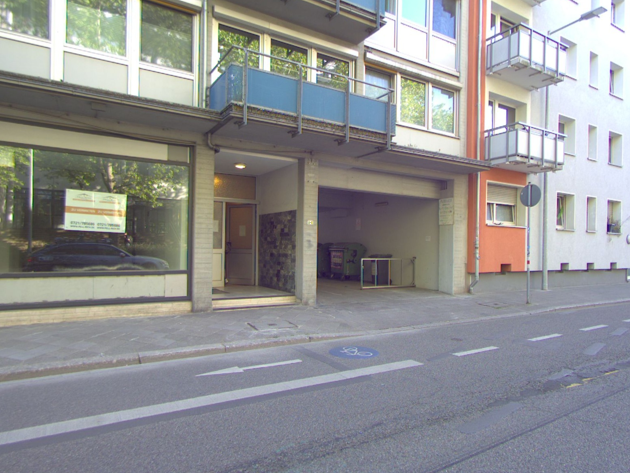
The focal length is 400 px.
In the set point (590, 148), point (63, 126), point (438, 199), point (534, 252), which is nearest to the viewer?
point (63, 126)

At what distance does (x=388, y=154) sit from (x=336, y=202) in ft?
20.5

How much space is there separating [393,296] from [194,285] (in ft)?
17.5

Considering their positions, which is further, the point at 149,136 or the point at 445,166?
the point at 445,166

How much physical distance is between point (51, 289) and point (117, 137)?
2866 millimetres

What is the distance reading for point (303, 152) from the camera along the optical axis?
9.46 meters

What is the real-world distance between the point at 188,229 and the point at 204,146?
1.69 meters

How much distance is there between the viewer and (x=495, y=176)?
43.0ft

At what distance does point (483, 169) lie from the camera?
1282 cm

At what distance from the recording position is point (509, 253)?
13570 mm

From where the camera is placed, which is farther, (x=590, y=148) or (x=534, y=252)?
(x=590, y=148)

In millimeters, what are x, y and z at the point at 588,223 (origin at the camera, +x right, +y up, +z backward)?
(11038, 503, -16539)

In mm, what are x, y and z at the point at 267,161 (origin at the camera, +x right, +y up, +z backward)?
(-1212, 1800, -10044)

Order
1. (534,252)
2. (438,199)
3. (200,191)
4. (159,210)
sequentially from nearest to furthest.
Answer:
(200,191), (159,210), (438,199), (534,252)

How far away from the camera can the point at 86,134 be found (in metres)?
7.11

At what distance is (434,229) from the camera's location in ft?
42.7

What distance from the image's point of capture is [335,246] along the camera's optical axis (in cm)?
1552

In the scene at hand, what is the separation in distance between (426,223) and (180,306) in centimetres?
846

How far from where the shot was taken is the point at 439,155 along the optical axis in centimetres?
1058

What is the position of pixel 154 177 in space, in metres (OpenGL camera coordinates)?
(-4.13, 1.45, -10.19)

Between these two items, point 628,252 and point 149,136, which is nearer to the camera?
point 149,136

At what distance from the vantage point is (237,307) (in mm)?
8456

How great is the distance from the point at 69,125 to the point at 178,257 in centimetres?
314
